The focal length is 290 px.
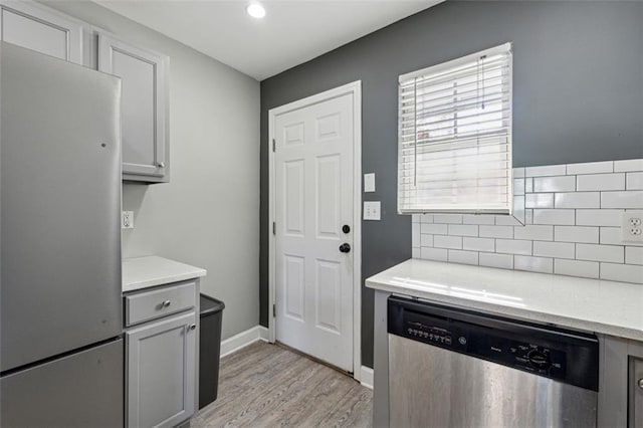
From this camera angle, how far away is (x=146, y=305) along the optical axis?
1.40 meters

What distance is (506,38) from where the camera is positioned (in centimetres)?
156

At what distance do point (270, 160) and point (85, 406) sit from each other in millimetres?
2040

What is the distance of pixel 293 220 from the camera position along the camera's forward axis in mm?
2535

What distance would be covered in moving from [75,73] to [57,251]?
0.71m

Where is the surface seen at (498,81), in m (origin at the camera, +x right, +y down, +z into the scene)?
(0.88, -0.65, 1.43)

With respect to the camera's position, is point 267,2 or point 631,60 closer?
point 631,60

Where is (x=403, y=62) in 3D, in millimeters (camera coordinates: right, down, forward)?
(546, -1009, 1929)

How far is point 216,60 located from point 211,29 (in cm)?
43

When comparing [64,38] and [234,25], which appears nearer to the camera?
[64,38]

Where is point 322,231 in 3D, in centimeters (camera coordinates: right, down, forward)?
(0, 14, 235)

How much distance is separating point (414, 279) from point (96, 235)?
1.39 metres

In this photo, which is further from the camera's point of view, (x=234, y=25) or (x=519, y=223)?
(x=234, y=25)

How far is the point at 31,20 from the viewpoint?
133 cm

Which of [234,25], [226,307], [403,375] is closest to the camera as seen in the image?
[403,375]

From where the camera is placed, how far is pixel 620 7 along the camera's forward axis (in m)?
1.29

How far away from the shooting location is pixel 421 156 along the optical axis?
1688 mm

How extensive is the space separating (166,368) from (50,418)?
45 centimetres

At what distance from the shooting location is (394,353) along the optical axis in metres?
1.25

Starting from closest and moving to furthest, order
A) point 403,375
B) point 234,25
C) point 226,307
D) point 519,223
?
point 403,375 → point 519,223 → point 234,25 → point 226,307

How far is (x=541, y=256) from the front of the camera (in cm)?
146

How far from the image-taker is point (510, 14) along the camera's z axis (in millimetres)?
1546

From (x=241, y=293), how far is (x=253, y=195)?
92 centimetres
